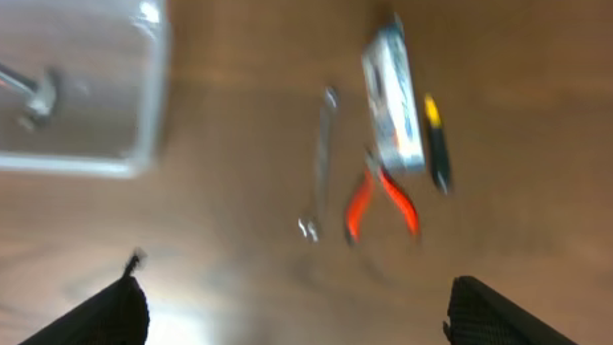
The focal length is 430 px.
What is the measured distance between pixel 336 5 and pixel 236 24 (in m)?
0.12

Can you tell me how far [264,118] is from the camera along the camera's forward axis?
1.559 ft

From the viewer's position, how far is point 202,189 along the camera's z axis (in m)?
0.47

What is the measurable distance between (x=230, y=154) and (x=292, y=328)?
19.9 centimetres

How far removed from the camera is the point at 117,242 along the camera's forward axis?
0.45m

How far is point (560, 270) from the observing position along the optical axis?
1.659 feet

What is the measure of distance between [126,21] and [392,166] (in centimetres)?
33.5

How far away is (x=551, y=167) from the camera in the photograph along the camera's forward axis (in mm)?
510

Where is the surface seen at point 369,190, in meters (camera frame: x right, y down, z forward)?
(0.070, 0.020, 0.485)

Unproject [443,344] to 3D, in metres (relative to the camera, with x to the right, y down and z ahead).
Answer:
(0.152, 0.190, 0.487)

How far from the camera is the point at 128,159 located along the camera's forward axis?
17.99 inches

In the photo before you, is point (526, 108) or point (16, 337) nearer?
point (16, 337)

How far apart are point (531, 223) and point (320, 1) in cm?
35.3

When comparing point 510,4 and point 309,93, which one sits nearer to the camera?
point 309,93

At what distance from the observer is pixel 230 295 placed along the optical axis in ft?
1.52

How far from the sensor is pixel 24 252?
441 millimetres
